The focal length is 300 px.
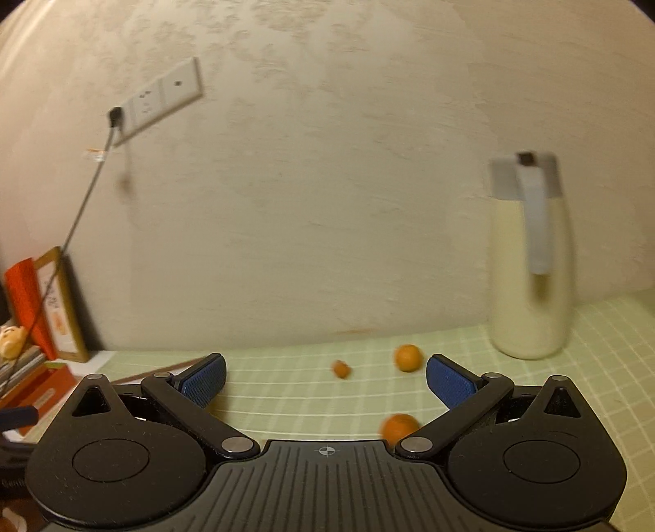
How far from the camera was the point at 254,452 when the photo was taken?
0.185ft

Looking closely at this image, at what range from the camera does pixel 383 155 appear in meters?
0.423

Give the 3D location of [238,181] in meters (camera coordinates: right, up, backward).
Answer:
(-0.152, 0.169, -0.483)

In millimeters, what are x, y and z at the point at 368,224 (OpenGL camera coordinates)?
(62, 89, -467)

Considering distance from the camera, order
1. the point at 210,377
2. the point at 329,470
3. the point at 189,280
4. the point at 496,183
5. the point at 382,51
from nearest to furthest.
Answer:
1. the point at 329,470
2. the point at 210,377
3. the point at 496,183
4. the point at 382,51
5. the point at 189,280

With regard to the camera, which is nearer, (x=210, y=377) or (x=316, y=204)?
(x=210, y=377)

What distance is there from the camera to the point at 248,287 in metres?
0.552

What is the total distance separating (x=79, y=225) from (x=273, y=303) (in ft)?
1.919

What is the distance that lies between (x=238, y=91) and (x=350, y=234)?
308mm

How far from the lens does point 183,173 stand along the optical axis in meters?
0.497

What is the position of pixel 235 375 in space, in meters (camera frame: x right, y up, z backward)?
(-0.159, -0.161, -0.493)

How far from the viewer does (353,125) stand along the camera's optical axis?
416 mm

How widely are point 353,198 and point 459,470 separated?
442 mm

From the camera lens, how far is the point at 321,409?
1.227 feet

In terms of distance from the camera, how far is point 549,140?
1.145ft

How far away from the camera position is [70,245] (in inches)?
24.84

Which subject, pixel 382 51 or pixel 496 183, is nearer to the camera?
pixel 496 183

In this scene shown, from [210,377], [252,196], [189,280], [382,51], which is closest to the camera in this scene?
[210,377]

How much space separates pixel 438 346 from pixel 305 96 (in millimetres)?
437

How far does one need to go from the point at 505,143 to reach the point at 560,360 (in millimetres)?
323

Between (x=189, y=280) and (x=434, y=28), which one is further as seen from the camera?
(x=189, y=280)

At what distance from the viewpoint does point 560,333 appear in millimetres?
318

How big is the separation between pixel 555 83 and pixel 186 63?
2.089 ft
